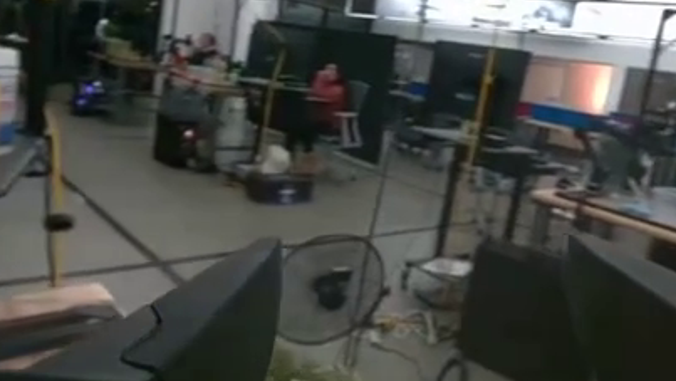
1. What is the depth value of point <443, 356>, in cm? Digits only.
256.6
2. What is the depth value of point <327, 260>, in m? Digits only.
2.303
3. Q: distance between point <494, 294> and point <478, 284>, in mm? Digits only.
82
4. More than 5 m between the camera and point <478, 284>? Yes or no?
no
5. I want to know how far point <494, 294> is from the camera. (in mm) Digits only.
2426
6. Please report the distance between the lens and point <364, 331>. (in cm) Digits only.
268.5
